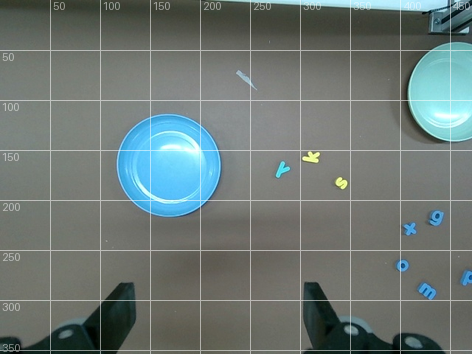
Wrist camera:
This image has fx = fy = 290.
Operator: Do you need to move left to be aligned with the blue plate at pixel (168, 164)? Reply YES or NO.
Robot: YES
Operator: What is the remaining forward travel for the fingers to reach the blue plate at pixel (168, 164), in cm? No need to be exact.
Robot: 41 centimeters
